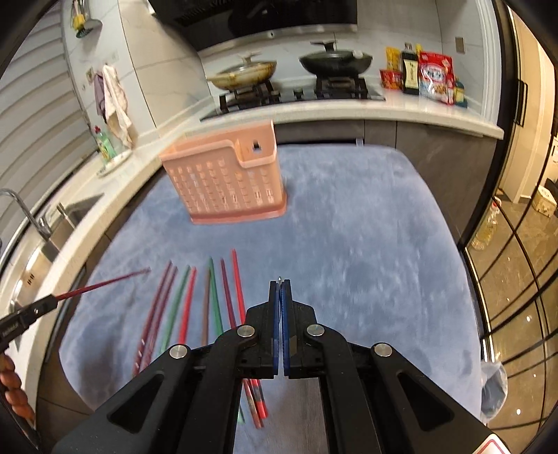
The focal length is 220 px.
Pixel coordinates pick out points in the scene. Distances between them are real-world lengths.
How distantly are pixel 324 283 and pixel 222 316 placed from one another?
0.136 meters

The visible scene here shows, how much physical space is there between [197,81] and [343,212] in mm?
1196

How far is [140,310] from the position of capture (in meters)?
0.273

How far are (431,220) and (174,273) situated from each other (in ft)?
1.416

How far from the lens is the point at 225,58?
0.925 m

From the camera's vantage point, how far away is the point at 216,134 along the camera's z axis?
1.048 ft

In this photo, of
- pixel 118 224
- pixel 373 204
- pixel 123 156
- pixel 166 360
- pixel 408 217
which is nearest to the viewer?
pixel 166 360

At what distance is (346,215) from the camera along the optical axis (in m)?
0.339

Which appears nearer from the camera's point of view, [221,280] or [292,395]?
[292,395]

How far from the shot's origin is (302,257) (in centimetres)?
29.9

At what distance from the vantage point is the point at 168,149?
31.6 centimetres

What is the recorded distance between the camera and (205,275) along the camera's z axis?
30.4 centimetres

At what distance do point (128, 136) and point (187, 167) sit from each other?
0.765m

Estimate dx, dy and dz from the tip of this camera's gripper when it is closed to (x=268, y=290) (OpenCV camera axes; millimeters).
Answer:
(-17, 35, 143)

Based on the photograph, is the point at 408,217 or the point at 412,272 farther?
the point at 408,217

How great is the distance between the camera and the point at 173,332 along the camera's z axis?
24.4 cm

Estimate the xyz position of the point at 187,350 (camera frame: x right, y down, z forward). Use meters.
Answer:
(-0.033, 0.041, 0.064)

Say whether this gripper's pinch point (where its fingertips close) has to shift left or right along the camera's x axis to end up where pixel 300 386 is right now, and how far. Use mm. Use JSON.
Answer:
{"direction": "right", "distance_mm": 19}

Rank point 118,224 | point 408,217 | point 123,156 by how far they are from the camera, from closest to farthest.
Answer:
point 408,217 → point 118,224 → point 123,156

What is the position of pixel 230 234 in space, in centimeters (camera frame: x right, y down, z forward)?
(-8.3, 0.0, 35.4)

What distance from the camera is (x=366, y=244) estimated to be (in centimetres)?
29.3

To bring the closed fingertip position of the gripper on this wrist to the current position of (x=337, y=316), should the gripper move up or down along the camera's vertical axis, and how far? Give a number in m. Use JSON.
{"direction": "down", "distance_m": 0.059}

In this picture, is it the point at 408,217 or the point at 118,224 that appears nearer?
the point at 408,217

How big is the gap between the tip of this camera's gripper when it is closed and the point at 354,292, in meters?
0.153

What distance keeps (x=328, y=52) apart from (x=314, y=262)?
832 millimetres

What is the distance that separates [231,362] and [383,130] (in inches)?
30.97

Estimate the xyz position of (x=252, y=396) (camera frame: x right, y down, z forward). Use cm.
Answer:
(-2.9, 17.2, 18.1)
